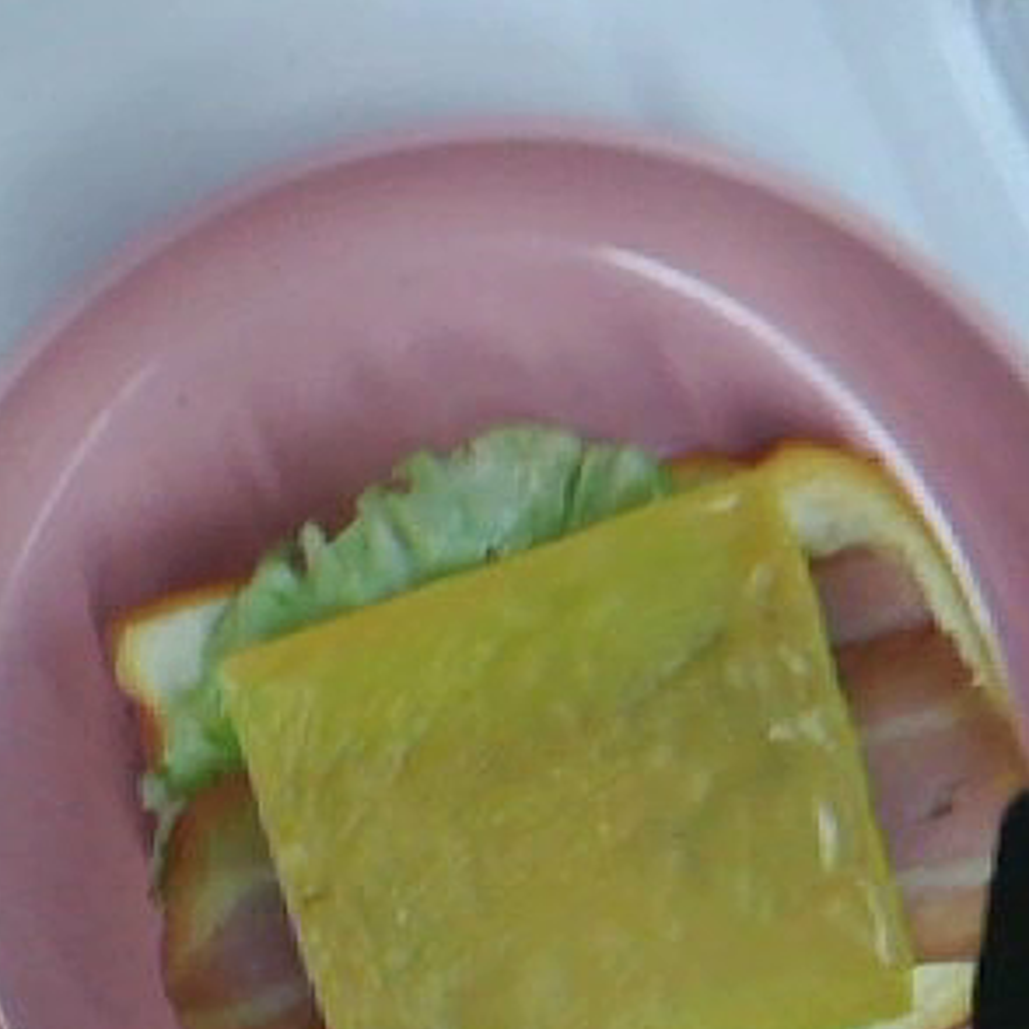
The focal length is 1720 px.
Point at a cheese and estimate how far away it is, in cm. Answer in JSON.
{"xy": [561, 785], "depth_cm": 25.2}
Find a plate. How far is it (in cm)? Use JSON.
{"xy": [397, 295], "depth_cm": 27.9}
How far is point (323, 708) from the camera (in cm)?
24.8
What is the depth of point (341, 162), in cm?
25.8
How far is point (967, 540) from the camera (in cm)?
28.4
